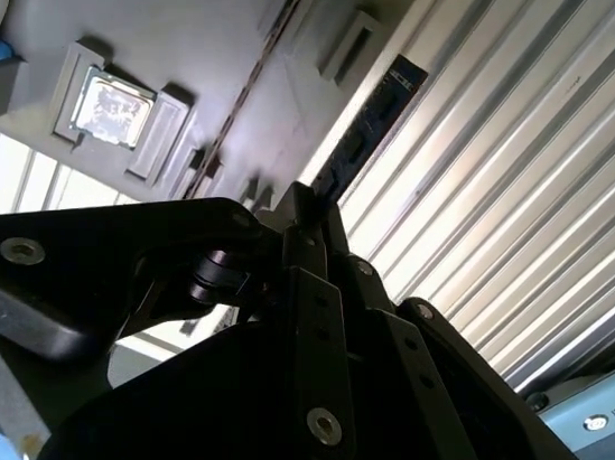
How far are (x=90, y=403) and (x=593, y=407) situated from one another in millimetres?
359

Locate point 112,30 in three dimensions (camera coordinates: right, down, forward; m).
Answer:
(-0.099, -0.102, 0.220)

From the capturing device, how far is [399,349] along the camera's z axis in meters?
0.09

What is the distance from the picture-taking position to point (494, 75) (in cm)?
24.1

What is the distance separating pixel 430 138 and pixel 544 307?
15.9 cm

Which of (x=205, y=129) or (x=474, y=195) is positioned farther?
(x=474, y=195)

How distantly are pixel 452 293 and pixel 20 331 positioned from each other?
0.947 ft

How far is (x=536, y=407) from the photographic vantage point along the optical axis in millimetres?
340

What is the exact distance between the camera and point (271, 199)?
0.876 feet

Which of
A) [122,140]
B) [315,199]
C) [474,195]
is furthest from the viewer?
[474,195]

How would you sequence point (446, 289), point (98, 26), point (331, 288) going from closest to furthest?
point (331, 288), point (98, 26), point (446, 289)

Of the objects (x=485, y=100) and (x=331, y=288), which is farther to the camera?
(x=485, y=100)

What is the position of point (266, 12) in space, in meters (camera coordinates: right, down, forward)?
(-0.021, -0.108, 0.217)

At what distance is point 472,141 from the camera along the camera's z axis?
0.850ft

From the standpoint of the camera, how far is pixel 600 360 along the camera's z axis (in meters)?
0.35

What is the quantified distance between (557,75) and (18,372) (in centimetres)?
27.3

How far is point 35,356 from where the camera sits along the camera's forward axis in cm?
6.7

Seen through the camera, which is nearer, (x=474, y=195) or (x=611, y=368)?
(x=474, y=195)

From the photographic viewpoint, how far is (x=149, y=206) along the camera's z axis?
0.320ft

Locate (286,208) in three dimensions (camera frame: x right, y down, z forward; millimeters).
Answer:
(-7, -7, 149)

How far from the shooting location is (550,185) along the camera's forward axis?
0.27 meters

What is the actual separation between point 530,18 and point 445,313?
0.19 metres
